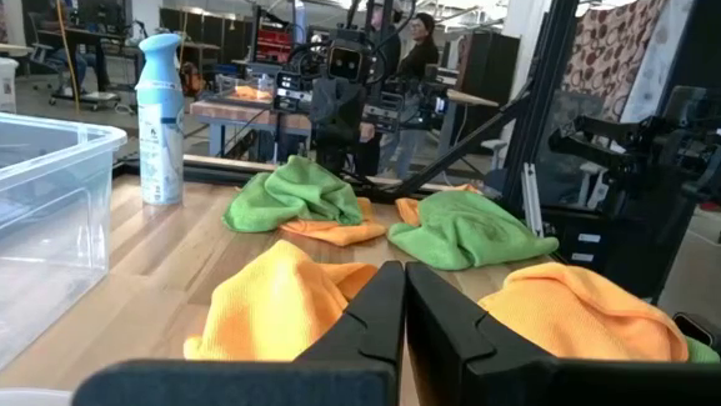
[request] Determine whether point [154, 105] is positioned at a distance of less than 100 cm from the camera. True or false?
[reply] true
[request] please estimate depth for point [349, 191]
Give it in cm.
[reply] 62.8 cm
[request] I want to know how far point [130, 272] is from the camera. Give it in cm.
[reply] 43.5 cm
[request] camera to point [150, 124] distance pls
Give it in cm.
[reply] 57.9 cm
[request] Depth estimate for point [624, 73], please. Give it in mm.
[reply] 2581 mm
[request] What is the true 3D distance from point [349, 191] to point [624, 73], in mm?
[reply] 2737 mm
